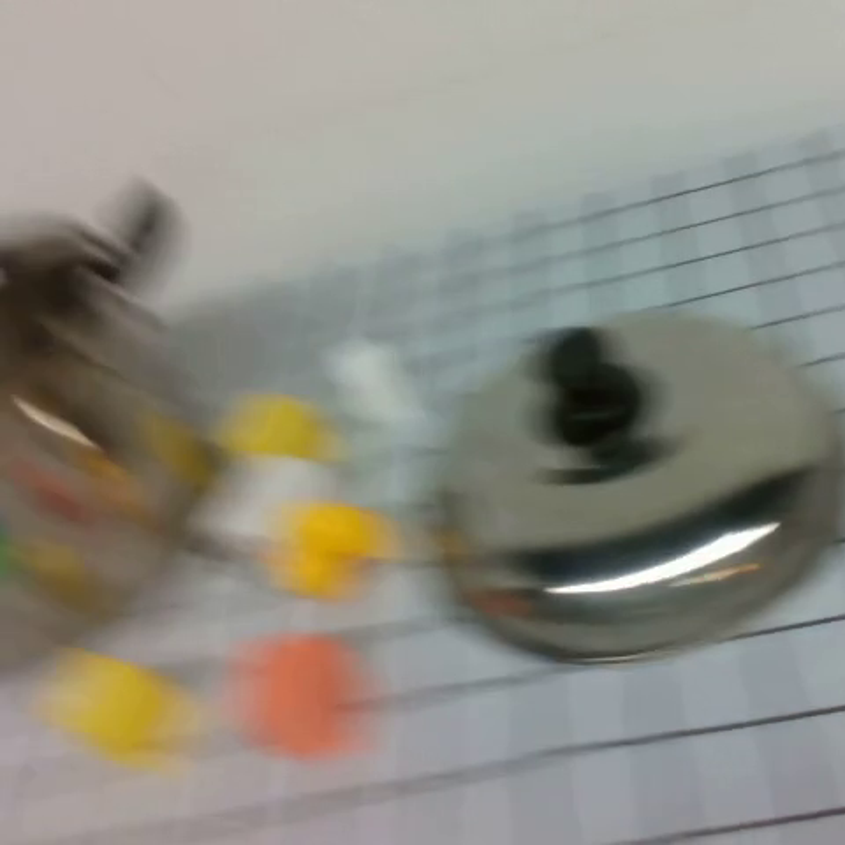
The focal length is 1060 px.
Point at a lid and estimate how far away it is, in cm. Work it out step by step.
Location: (643, 476)
Opposite edges: (446, 531), (836, 436)
Apparent span = √((836 − 446)² + (531 − 436)²) = 401 px
True span ≈ 18.1 cm
Depth = focal length × true span / apparent span = 1060 × 18.1 / 401 = 47.8 cm
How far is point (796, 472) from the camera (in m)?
0.444
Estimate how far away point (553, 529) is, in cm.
46.0
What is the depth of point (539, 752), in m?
0.405
